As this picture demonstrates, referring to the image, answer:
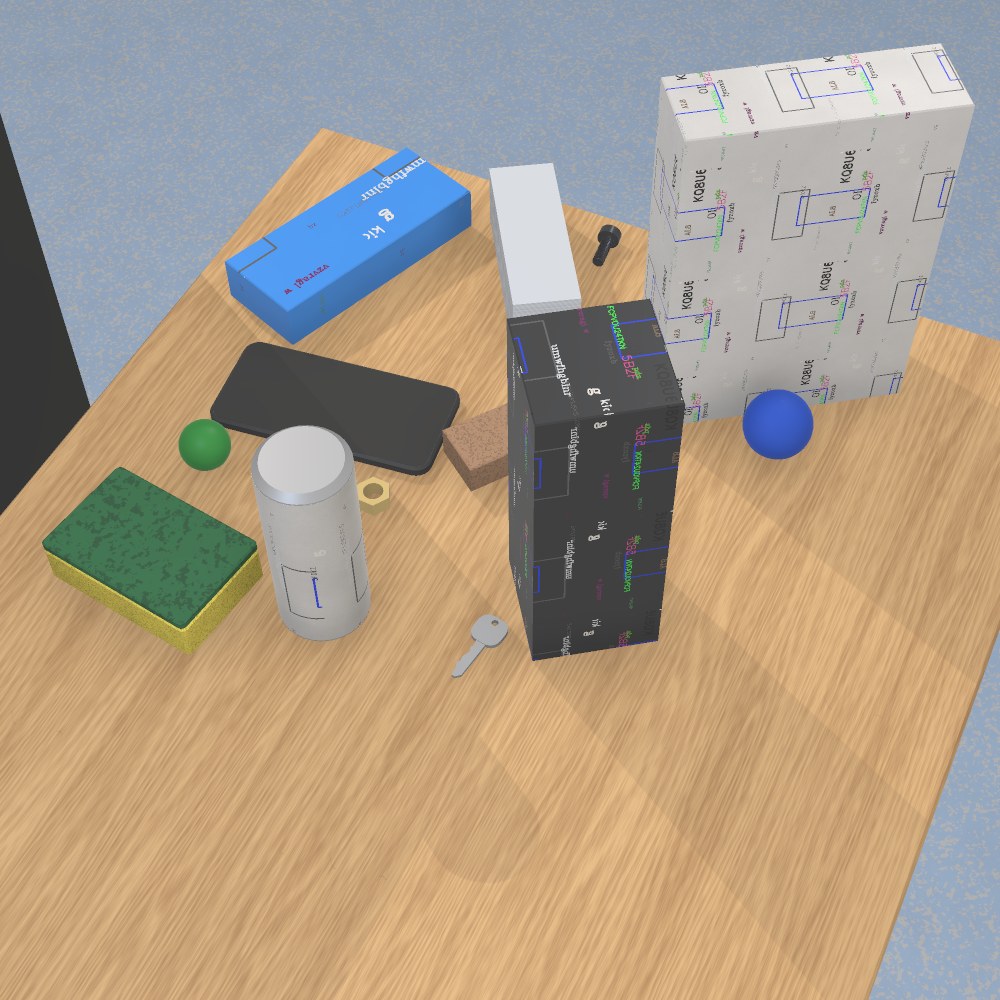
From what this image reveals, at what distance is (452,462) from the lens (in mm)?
1032

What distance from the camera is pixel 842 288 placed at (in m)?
0.980

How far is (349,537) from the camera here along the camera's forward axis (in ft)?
2.930

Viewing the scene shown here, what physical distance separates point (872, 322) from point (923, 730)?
249 mm

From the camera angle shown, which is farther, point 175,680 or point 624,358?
point 175,680

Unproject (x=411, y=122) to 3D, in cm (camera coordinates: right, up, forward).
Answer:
(-14.0, 59.9, 266.8)

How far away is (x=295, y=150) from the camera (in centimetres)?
262.9

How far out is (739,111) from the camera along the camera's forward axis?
0.884 meters

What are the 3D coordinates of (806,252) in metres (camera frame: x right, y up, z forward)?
(0.173, 0.140, 0.951)

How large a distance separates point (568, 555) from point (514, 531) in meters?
0.072

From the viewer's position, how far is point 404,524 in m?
1.007

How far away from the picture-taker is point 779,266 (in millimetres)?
956

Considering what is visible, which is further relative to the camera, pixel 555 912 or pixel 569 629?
pixel 569 629

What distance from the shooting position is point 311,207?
1.132 metres

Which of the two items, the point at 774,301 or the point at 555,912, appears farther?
the point at 774,301

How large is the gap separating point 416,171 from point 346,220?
0.066 metres

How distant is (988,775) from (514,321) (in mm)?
1313

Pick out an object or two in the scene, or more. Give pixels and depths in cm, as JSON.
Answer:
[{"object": "block", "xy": [531, 241], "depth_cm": 109.0}, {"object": "ball", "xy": [204, 444], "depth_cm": 101.0}]
